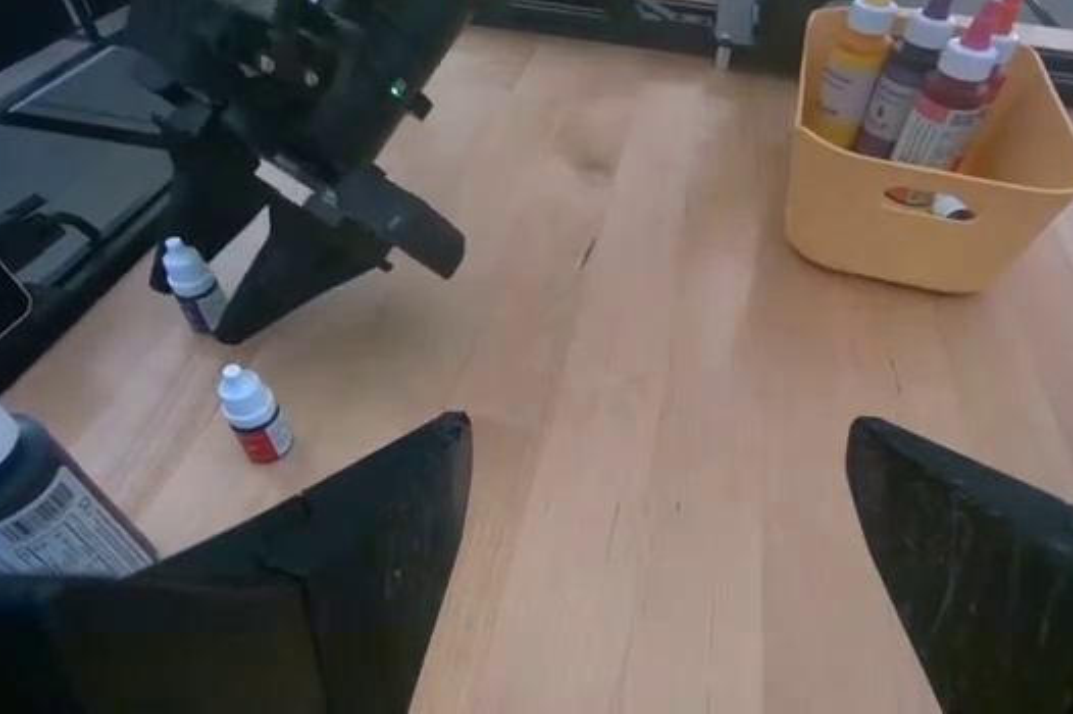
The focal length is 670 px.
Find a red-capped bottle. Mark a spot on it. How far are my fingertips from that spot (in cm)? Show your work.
Where the fingertips would meet: at (666, 459), depth ≈ 10.9 cm
Red-capped bottle: at (945, 115), depth ≈ 37.0 cm
Forward = object depth - fingertip depth = 37.0 - 10.9 = 26.1 cm
Right of the fingertips ≈ 18.2 cm
Down from the fingertips ≈ -14.8 cm
Total distance = √(forward² + right² + down²) = √(26.1² + 18.2² + (-14.8)²) = 35.1 cm
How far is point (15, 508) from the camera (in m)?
0.173
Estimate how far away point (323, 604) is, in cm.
6.2
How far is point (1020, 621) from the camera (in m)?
0.069
